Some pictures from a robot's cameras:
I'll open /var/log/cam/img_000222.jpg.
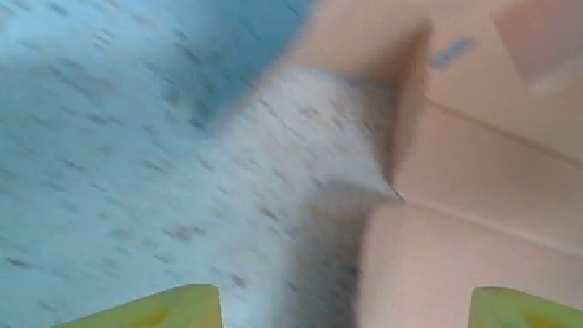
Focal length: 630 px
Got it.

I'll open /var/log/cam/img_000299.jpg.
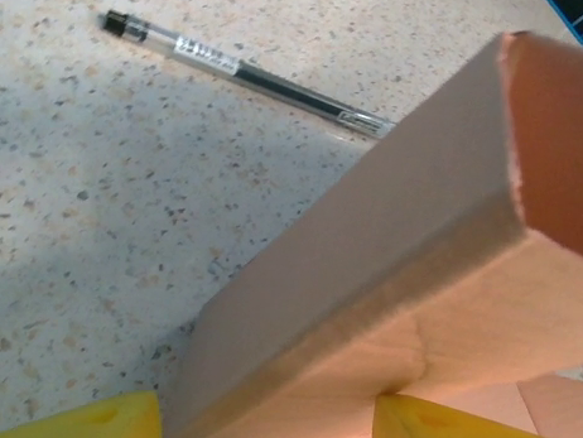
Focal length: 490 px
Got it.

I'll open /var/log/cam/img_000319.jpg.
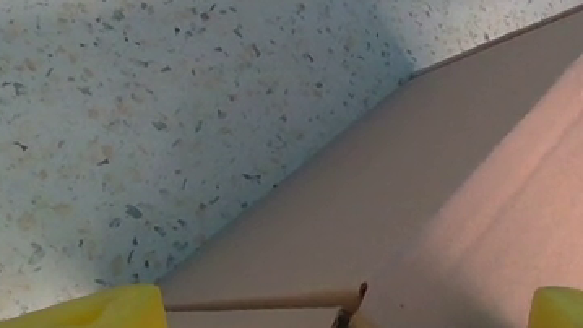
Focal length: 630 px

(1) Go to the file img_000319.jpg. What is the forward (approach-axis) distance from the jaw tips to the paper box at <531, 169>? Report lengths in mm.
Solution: The paper box at <531, 169>: 35 mm.
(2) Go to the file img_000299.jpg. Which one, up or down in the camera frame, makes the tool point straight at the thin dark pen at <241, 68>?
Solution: Looks like up.
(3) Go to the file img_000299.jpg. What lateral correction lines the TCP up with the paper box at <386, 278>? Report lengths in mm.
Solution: 15 mm right, more or less.
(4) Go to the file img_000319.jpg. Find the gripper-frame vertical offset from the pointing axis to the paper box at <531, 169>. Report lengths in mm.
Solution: You need 3 mm up.
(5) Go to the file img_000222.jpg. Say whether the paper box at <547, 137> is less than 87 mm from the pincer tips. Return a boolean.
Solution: false
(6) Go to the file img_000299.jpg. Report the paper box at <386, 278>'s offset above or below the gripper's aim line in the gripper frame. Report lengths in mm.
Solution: Offset is 40 mm up.
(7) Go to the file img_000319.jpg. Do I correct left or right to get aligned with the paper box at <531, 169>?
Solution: It's right for the paper box at <531, 169>.
